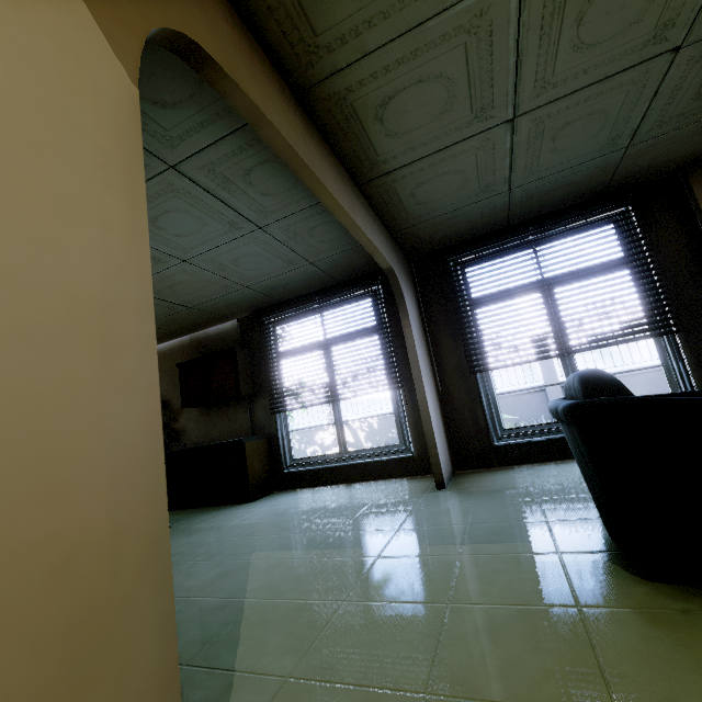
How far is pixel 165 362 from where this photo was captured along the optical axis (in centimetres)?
641

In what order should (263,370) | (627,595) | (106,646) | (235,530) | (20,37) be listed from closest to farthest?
(106,646)
(20,37)
(627,595)
(235,530)
(263,370)

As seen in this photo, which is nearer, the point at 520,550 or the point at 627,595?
the point at 627,595

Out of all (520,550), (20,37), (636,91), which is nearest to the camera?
(20,37)

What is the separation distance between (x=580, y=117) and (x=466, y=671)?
3.55 metres

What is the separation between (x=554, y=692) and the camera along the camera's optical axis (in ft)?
3.27

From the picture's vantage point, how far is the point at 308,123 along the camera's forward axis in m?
2.26

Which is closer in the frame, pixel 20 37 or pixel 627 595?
pixel 20 37

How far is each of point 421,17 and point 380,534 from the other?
3.16 metres

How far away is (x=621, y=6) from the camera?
6.38ft

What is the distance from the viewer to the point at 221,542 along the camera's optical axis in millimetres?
3090

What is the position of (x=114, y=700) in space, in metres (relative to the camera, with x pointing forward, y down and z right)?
(0.60, 0.59, -0.40)

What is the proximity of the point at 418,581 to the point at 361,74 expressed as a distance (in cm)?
282

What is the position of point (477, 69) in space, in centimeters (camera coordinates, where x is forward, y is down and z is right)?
(217, -174, 78)

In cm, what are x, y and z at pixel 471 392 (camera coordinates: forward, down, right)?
(432, 51, 148)

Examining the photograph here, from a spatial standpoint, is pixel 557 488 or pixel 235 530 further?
pixel 235 530

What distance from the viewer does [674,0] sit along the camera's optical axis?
1.96m

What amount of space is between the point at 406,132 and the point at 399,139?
8 centimetres

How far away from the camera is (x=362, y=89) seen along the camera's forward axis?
2164 millimetres

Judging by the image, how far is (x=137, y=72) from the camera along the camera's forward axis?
984mm

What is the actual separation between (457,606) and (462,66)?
114 inches

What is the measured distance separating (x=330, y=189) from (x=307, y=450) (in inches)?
426

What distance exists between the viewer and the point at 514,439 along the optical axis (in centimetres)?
407
